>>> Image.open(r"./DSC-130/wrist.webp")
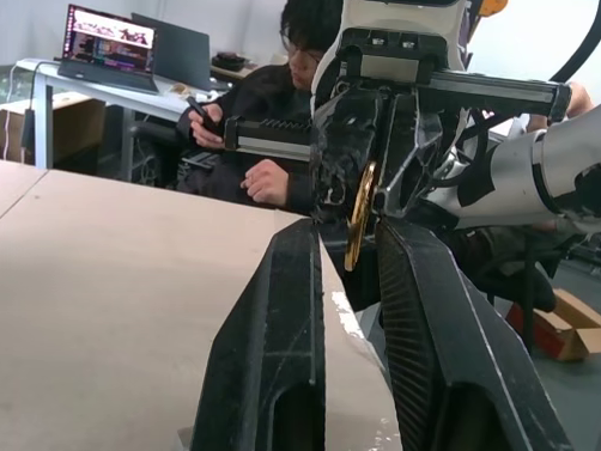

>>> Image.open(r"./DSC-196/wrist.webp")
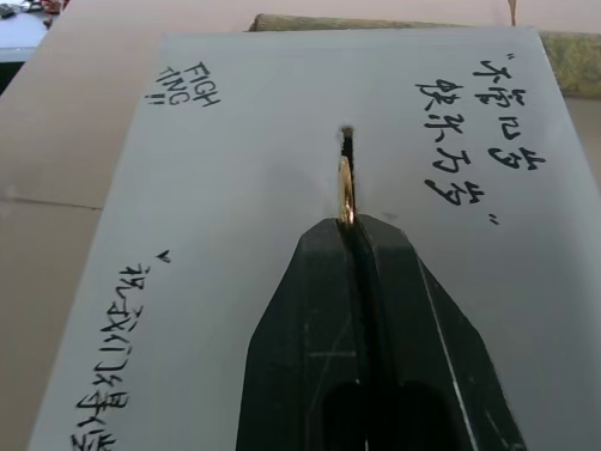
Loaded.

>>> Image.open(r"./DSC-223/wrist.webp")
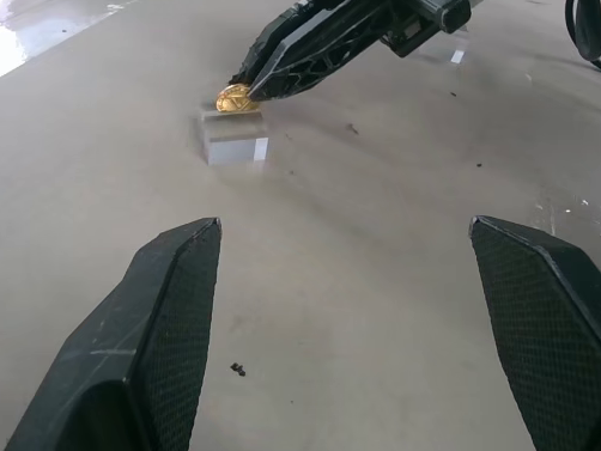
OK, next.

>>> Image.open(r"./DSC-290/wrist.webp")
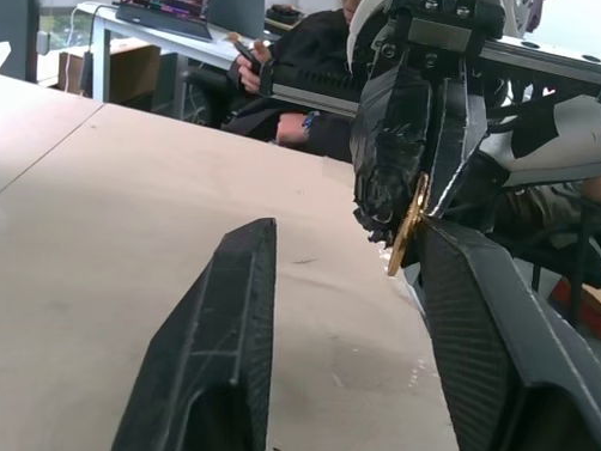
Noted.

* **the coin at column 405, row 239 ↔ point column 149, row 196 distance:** 39.2 centimetres
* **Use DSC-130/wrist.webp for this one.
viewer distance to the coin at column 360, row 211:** 10.5 centimetres
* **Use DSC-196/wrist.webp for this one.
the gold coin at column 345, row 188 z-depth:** 9.8 centimetres
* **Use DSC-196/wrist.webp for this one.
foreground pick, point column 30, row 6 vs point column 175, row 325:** Point column 175, row 325
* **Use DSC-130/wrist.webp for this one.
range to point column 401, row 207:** 12.7 centimetres
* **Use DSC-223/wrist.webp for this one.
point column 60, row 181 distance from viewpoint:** 18.8 centimetres
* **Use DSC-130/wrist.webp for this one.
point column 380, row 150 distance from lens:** 11.9 centimetres
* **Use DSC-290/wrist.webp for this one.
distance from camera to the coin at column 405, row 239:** 9.8 centimetres
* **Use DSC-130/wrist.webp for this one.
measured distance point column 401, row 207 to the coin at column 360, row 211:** 2.6 centimetres
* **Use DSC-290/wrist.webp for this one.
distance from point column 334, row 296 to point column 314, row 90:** 23.0 centimetres
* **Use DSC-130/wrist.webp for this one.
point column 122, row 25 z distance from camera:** 136.7 centimetres
